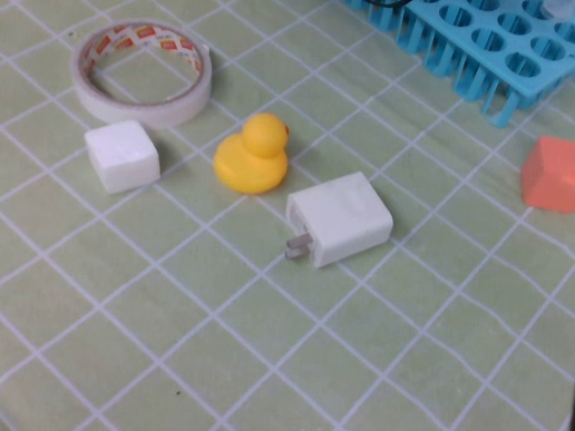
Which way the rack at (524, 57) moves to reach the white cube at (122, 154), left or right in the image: left.
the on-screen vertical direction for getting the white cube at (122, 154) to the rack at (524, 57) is up
